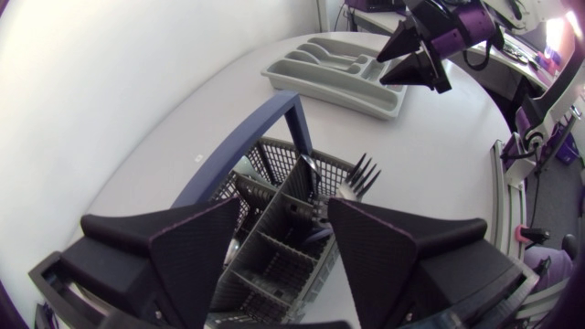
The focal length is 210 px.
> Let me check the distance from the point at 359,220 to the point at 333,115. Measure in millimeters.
394
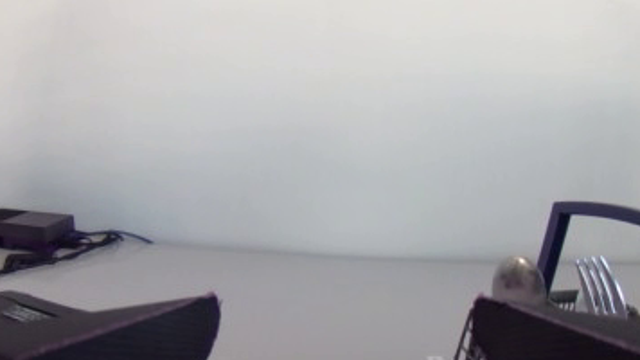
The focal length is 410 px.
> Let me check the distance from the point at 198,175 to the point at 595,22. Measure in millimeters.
954
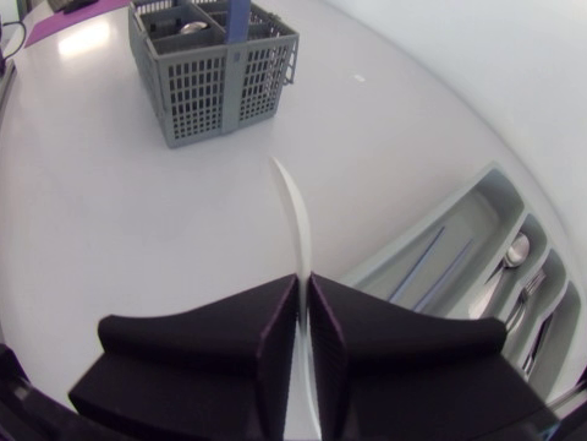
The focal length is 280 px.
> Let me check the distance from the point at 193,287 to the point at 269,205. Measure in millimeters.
108
